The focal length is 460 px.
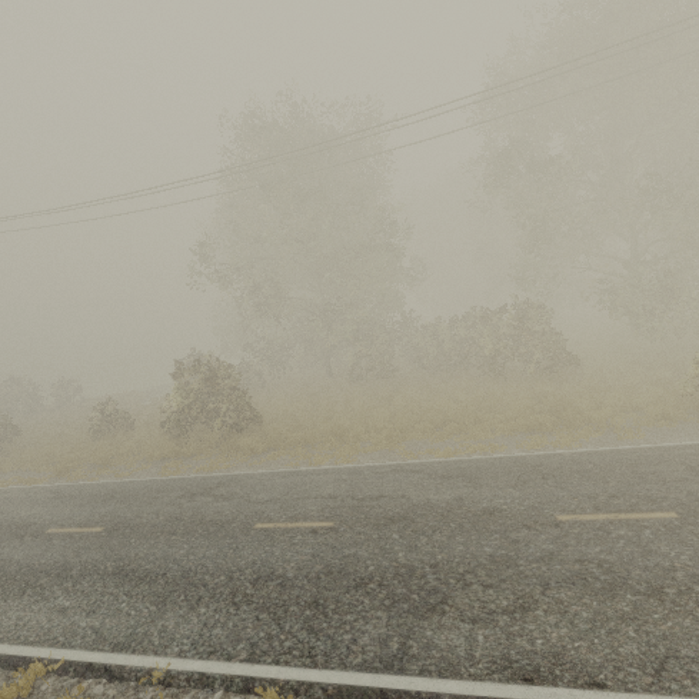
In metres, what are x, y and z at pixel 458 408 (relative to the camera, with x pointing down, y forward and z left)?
(2.11, 16.47, -3.73)

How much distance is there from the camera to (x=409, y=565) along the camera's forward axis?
743 cm

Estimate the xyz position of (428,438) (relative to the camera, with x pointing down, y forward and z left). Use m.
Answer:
(2.86, 14.73, -2.42)

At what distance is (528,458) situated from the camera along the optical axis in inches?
452

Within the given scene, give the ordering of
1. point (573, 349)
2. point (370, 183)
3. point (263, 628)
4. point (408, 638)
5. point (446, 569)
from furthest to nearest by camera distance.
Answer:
point (370, 183) → point (573, 349) → point (446, 569) → point (263, 628) → point (408, 638)

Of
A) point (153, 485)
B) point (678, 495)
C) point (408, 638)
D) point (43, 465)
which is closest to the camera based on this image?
point (408, 638)

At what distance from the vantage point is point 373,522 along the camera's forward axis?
8.99 meters

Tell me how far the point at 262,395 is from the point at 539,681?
2190 cm

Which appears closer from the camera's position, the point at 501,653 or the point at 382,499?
the point at 501,653

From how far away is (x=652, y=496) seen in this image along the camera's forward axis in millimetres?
8646

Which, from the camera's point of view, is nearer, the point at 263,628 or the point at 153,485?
the point at 263,628

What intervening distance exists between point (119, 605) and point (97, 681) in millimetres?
1515

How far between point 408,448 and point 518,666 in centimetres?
875

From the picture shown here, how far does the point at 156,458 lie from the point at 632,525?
15.2 meters

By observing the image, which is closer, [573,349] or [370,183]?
[573,349]

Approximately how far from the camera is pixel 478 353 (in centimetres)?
2377

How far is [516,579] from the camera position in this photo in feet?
22.2

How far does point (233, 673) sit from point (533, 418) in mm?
11346

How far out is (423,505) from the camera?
9.47 metres

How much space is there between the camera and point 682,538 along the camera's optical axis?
729cm

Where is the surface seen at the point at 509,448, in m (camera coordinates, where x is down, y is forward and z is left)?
(2.73, 12.84, -4.29)

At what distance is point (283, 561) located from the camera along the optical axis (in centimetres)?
801
